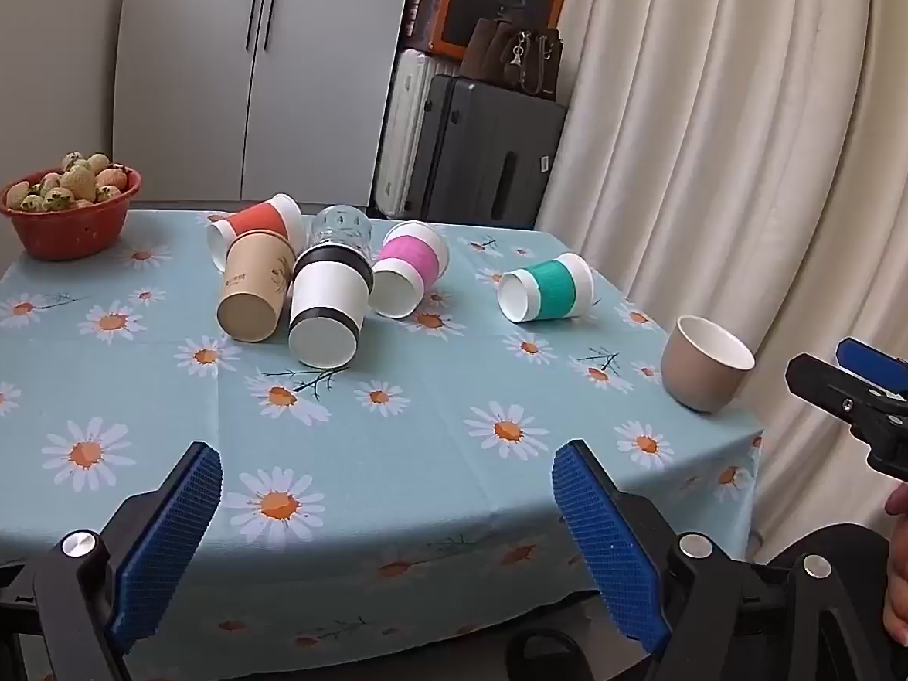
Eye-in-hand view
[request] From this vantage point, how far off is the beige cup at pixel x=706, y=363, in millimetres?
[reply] 377 mm.
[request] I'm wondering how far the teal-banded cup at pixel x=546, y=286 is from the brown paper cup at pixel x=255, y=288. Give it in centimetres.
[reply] 29.0 cm.
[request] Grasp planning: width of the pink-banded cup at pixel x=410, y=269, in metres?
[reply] 0.063 m.
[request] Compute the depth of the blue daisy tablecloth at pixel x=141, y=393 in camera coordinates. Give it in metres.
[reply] 0.313 m.
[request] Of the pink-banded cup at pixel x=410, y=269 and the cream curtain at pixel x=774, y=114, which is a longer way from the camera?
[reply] The cream curtain.
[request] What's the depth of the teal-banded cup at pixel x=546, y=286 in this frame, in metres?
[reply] 0.476 m.
